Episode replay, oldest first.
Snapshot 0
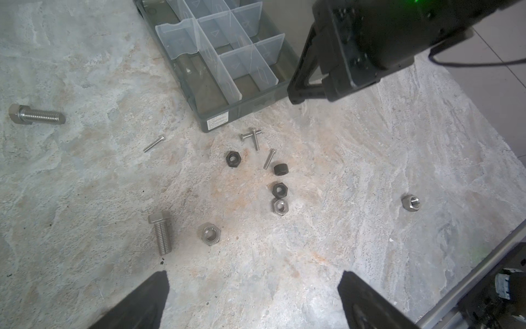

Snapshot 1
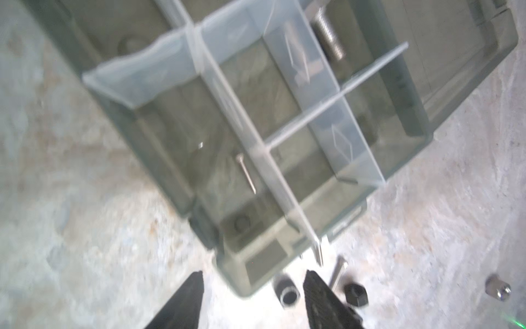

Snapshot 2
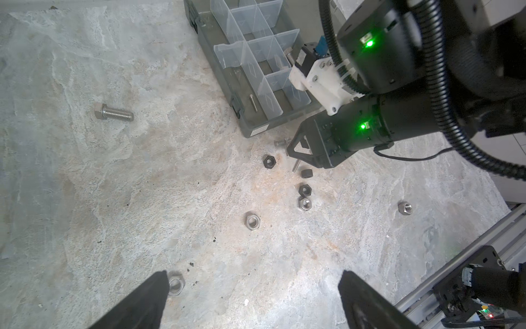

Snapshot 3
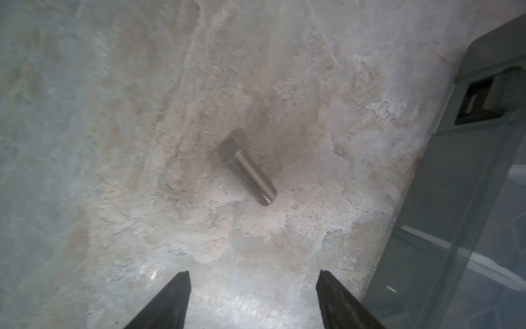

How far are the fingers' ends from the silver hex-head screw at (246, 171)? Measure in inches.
~2.4 in
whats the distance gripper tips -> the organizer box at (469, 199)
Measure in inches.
~5.5 in
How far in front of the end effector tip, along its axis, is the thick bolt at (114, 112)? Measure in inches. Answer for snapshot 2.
~9.6 in
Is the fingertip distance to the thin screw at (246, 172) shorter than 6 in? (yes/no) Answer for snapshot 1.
yes
